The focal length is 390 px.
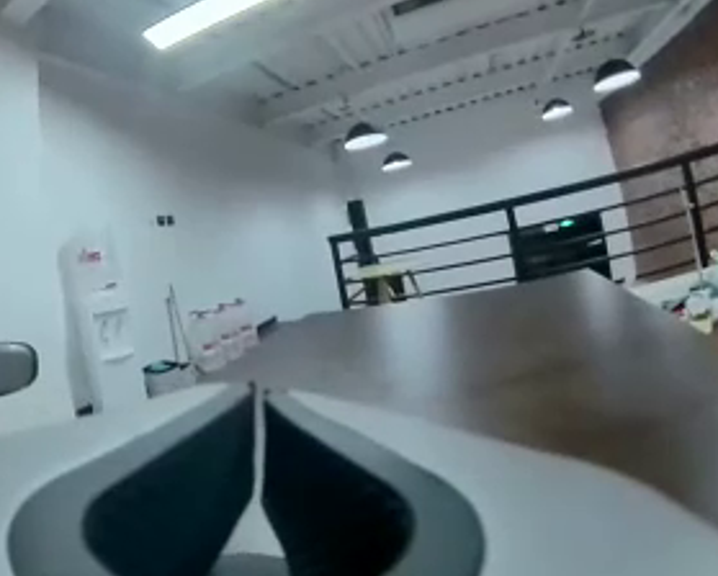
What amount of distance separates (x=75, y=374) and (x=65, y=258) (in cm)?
78.8

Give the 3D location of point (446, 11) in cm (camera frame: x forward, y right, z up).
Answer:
(300.2, 91.9, 240.1)

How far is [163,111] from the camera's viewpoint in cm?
313.8

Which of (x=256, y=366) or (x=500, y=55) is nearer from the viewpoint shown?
(x=256, y=366)

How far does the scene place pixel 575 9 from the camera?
3860 millimetres

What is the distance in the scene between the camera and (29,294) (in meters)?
1.744

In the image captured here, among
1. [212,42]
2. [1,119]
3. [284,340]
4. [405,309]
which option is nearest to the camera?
[284,340]

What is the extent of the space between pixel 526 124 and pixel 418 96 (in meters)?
1.702

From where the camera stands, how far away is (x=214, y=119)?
393.0 cm

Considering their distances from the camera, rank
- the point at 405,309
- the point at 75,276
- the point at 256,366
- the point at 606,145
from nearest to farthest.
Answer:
the point at 256,366 < the point at 405,309 < the point at 75,276 < the point at 606,145

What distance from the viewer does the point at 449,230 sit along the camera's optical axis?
20.752ft

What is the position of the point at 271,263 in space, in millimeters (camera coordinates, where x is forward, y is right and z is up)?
(4884, -1094, 290)

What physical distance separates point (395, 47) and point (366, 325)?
4.382 meters

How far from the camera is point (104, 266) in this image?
2261 mm

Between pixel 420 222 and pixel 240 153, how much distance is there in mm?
2510

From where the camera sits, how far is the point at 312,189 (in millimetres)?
6248

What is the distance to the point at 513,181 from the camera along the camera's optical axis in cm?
584.7

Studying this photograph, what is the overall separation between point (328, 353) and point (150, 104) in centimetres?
329.3

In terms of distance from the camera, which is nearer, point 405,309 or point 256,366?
point 256,366

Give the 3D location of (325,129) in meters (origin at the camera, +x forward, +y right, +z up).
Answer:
(5.794, -0.460, 2.465)

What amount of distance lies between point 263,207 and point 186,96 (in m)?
1.776

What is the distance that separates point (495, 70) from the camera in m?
5.302

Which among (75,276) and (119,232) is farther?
(119,232)
